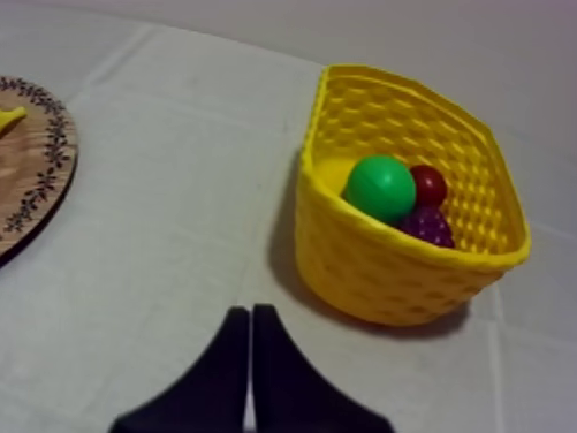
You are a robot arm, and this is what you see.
- Distance from camera to the point at (112,107): does it exceed 35 inches?
- Nope.
- So how far away from us is the point at (387,82) in this picture in inches? A rough figure will do.
- 16 inches.
- How much extra distance from the camera does the point at (153,162) have compared with the point at (126,341) in inches? A rough figure will do.
- 5 inches.
- Depth difference? the point at (471,120) vs. the point at (401,318). Measure in inches. A rough figure will do.
- 4 inches.
- What's the distance from my viewpoint to the point at (66,295) in inches? A rough figure will do.
- 11 inches.
- how far between the point at (66,295) and the point at (112,107)
Measure in inches. A rough figure will do.
- 9 inches.
- Between the point at (471,120) and the point at (153,162), what's the distance in inches? A rough figure will do.
- 12 inches.
